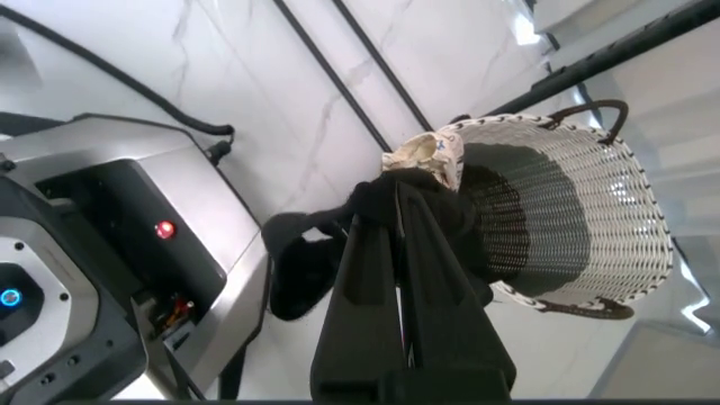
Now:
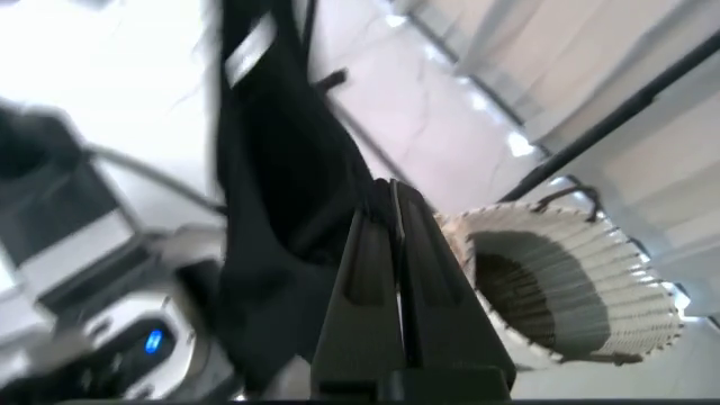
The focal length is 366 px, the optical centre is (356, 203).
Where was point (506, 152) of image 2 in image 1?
[510, 39]
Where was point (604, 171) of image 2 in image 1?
[614, 75]
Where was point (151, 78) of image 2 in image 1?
out of view
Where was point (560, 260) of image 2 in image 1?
[552, 180]
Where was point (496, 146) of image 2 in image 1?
[499, 31]
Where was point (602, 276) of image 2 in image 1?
[596, 203]
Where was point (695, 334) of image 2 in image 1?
hidden
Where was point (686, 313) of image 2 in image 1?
hidden
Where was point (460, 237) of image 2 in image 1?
[451, 159]
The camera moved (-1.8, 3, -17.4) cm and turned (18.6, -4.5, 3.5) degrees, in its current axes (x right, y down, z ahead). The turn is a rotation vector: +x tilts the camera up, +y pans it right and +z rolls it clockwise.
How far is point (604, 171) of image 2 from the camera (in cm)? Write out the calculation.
Same point in image 1: (614, 75)
Lens distortion: small
Without the rotation = (614, 75) rotated by (-18.6, 4.5, -3.5) degrees = (636, 179)
Shift in x = 636 - 604 = 32 px
Pixels from centre = 636 - 356 = 280 px
Depth = (focal length * move right - pixels from centre * move ahead) / shift = (366 * (-1.8) - 280 * (-17.4)) / 32 = (-658.8 - (-4872)) / 32 = 4213.2 / 32 = 131.7 cm
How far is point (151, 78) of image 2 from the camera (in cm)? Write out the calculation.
Same point in image 1: out of view, so can't triangulate
Depth by eye: about 119.2 cm
